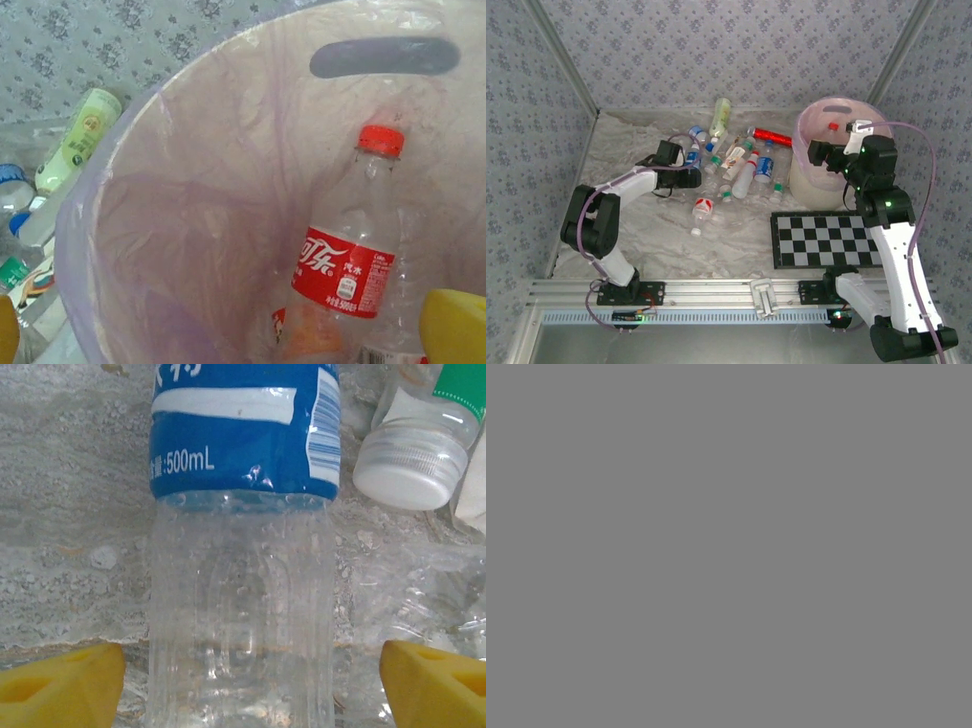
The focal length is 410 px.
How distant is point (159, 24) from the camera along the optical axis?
0.566m

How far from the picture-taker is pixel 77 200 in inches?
7.04

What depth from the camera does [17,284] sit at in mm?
429

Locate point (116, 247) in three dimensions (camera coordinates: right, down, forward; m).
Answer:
(-0.058, 0.030, 0.184)

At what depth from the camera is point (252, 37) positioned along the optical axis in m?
0.241

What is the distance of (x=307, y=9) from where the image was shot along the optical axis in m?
0.242

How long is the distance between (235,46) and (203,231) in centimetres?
12.2

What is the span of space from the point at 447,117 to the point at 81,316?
25.7 centimetres

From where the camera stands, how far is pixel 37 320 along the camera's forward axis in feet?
1.373

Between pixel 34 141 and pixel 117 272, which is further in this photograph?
pixel 34 141

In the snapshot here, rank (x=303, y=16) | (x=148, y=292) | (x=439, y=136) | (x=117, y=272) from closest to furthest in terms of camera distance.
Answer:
(x=117, y=272), (x=148, y=292), (x=303, y=16), (x=439, y=136)

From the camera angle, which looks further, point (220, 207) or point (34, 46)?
point (34, 46)

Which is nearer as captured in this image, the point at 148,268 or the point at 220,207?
the point at 148,268

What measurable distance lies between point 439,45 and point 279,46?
0.317 ft

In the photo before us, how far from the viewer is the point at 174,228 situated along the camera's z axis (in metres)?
0.244

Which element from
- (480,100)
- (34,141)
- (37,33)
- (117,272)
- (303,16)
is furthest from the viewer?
(34,141)

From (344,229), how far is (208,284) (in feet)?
0.322

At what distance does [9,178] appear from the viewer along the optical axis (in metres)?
0.542

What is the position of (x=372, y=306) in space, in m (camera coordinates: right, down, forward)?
(0.084, 0.082, 0.278)

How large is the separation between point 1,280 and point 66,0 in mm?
377

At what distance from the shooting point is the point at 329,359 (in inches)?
10.84

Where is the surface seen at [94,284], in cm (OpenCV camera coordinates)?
(-5.6, 3.9, 15.4)

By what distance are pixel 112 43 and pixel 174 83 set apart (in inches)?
16.73
